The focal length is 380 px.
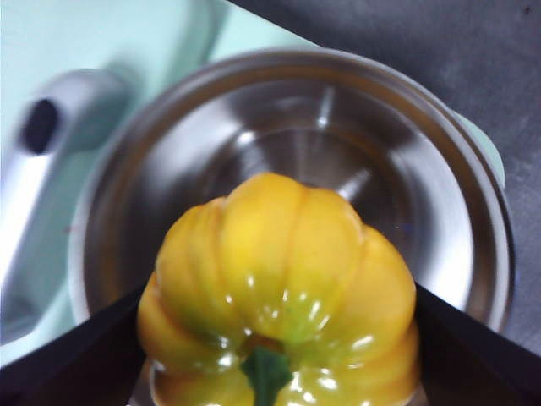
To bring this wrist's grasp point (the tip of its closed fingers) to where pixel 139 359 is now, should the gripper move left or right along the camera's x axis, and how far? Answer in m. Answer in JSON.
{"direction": "left", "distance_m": 0.040}

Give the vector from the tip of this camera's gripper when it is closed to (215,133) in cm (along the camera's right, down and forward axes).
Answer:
(-2.8, -6.0, 4.3)

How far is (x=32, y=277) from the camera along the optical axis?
0.623ft

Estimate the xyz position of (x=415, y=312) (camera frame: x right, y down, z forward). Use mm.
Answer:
(39, 31, 108)

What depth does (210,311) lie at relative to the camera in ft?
0.280

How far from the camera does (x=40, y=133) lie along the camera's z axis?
15.2 cm

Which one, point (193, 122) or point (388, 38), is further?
point (388, 38)

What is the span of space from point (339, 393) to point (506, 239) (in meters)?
0.076

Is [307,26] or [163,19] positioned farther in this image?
[307,26]

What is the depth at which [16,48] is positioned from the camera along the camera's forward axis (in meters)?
0.184

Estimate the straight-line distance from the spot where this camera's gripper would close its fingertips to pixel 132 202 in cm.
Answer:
7.6

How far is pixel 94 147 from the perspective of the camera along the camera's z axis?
0.172 m

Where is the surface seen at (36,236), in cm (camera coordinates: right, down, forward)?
(-11.0, 1.6, 17.6)

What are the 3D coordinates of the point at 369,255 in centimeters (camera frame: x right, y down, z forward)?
(2.2, 1.3, 9.2)

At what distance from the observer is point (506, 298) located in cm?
12.3

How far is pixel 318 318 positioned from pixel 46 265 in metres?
0.166

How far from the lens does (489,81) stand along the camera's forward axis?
0.247m

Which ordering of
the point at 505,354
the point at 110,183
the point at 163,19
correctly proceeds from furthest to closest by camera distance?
the point at 163,19 > the point at 110,183 > the point at 505,354

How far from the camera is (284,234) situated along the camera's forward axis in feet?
0.289

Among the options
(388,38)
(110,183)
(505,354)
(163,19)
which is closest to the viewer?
(505,354)

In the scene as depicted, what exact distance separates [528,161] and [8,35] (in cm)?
30.8

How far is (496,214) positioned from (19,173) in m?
0.177

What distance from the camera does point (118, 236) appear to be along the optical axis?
6.15 inches

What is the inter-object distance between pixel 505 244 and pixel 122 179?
0.141 metres

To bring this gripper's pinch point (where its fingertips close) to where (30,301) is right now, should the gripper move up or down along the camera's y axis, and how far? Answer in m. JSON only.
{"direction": "down", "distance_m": 0.021}

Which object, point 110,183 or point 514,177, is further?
point 514,177

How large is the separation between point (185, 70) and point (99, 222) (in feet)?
0.261
